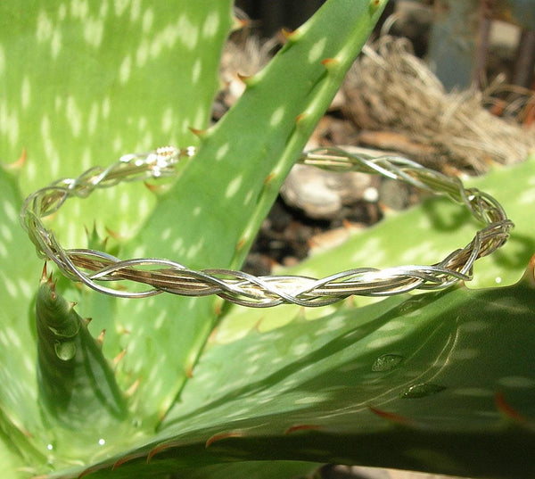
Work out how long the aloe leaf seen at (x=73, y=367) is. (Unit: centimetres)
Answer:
2.1 centimetres
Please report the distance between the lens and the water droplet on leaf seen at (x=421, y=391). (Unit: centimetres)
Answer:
10.6 centimetres
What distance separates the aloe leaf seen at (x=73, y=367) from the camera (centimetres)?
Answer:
13.0 centimetres
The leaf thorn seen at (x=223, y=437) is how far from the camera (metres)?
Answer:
0.108 metres
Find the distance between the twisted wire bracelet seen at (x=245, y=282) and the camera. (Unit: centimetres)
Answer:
12.8 centimetres
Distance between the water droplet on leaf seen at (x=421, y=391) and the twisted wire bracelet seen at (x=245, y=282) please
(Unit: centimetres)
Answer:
3.2 centimetres
